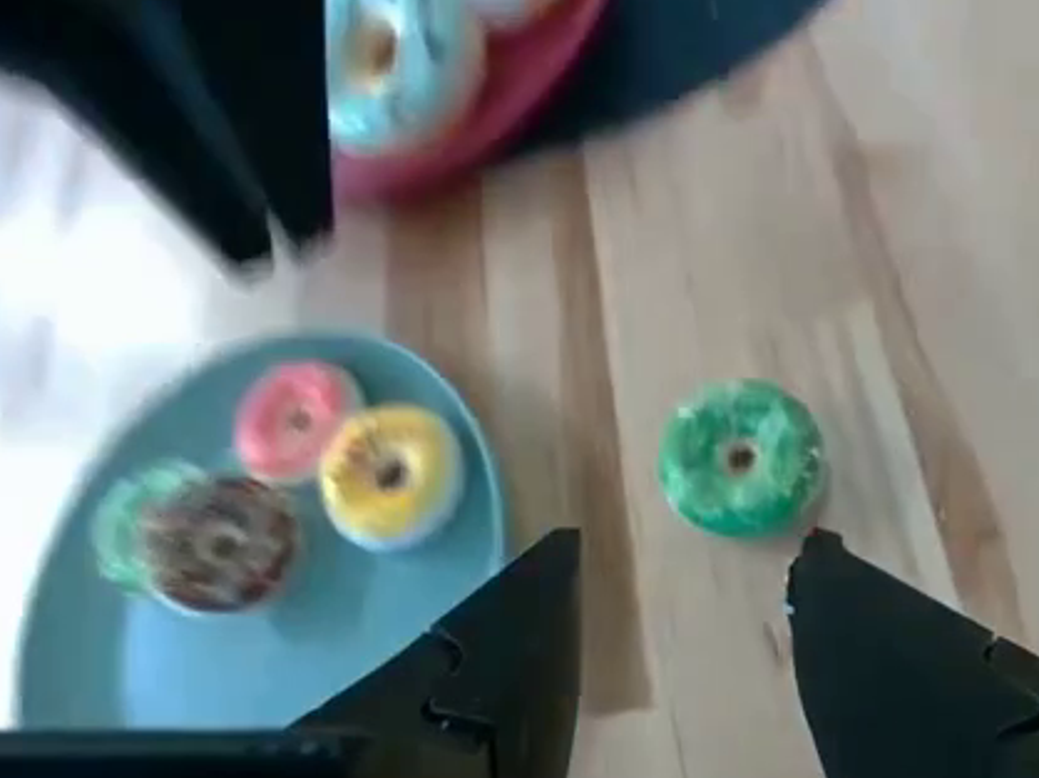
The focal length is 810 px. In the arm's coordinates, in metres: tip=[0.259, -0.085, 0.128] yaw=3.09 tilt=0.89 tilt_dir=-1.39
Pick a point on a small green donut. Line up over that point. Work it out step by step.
Small green donut: at (741, 458)
Spot straight below the gripper: (790, 726)
Offset right in the image: about -0.005 m
Offset up in the image: about 0.073 m
Image right, in the arm's axes = (cos(yaw), sin(yaw)) = (cos(3.09), sin(3.09)) = (-0.999, 0.052)
Image up, in the arm's axes = (-sin(yaw), cos(yaw)) = (-0.052, -0.999)
Move = offset right * image right + offset up * image up = -0.005 * (-0.999, 0.052) + 0.073 * (-0.052, -0.999) = (0.001, -0.073) m
New position = tip + move = (0.259, -0.085) + (0.001, -0.073) = (0.260, -0.158) m
Distance to move = sqrt(0.001^2 + (-0.073)^2) = 0.073 m
Lined up to begin with (within 0.02 m)? 0.073 >= 0.02, so no
